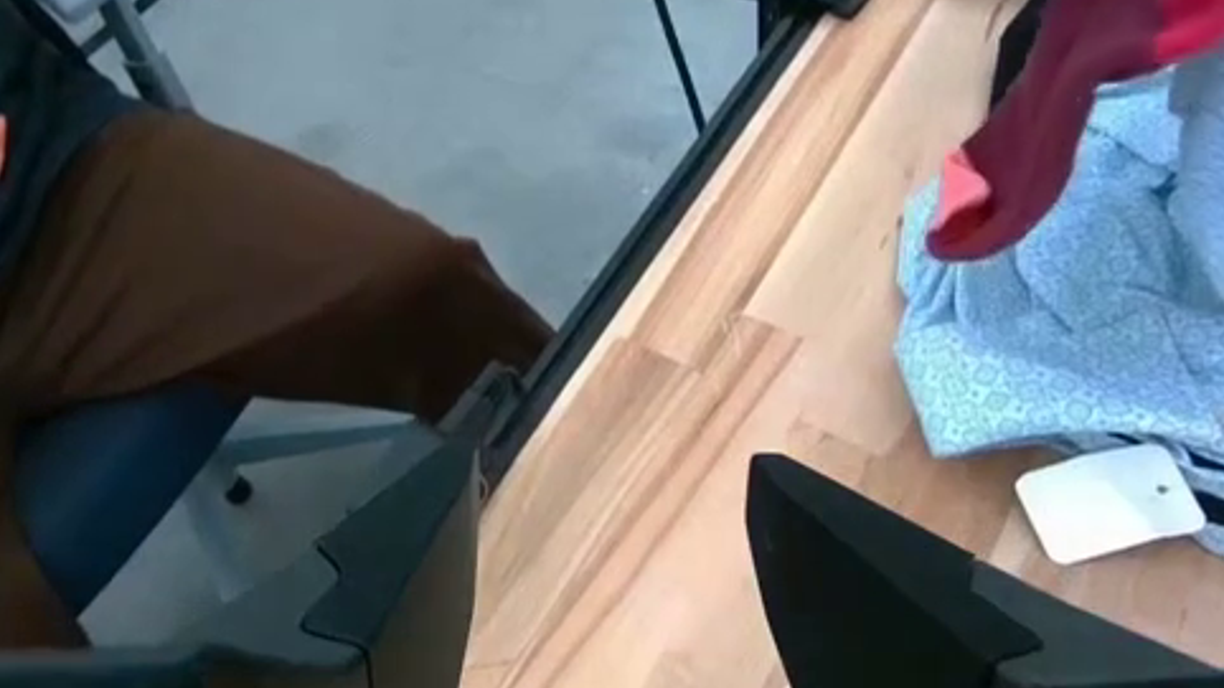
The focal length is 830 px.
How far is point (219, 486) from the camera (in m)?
1.132
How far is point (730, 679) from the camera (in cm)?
30.1
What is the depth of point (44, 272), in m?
0.640
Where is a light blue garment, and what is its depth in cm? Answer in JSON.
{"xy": [1144, 328], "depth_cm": 30.1}
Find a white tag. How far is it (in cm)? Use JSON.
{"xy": [1110, 501], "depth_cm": 29.1}
